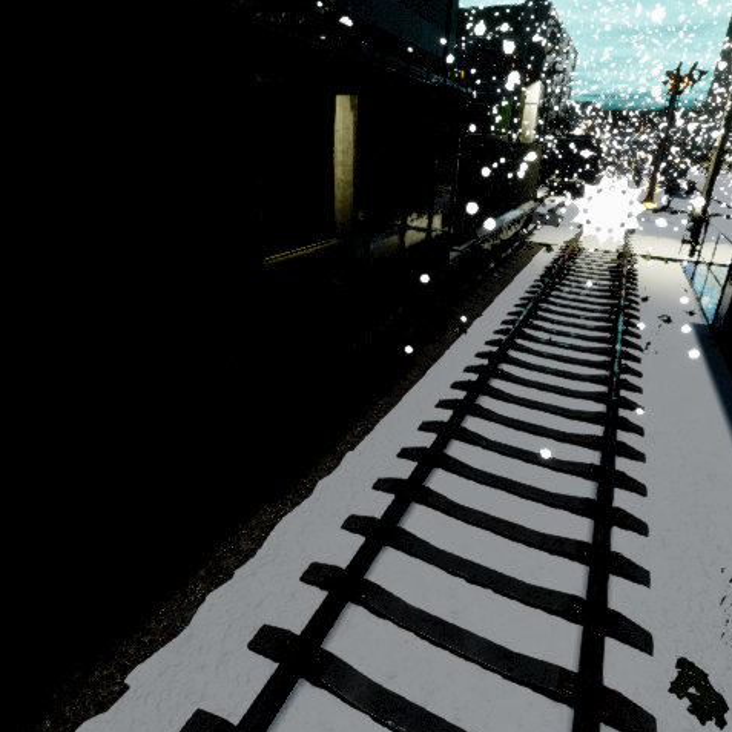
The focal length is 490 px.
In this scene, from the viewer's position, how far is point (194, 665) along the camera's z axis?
13.8 feet

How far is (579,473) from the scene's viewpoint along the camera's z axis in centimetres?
644

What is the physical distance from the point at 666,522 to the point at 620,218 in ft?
19.7

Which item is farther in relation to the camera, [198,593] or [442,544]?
[442,544]

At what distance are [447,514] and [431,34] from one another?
20.8m

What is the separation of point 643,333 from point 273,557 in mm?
10223

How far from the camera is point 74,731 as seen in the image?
3.80m

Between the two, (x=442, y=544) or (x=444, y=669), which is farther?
(x=442, y=544)

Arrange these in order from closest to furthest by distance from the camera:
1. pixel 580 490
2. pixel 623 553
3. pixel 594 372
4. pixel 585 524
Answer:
1. pixel 623 553
2. pixel 585 524
3. pixel 580 490
4. pixel 594 372

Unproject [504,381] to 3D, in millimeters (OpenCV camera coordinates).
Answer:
(2521, 247, 8918)

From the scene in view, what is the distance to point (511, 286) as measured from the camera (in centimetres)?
1523

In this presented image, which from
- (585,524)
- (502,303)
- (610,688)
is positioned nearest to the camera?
(610,688)

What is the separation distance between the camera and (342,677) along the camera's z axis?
13.1 feet

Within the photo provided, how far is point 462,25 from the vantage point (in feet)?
134

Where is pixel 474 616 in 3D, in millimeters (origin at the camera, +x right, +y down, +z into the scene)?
(996, 2247, 4616)

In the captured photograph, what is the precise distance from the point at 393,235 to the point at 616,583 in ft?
18.1

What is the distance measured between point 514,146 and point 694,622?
15.3 meters

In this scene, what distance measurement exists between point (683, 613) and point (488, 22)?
4815cm

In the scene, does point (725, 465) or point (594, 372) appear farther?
point (594, 372)

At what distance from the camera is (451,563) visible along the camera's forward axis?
5.07 meters

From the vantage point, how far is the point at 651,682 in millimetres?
4107

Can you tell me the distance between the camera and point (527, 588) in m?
4.83

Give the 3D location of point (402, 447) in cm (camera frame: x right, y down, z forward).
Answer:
(52, 110, 689)
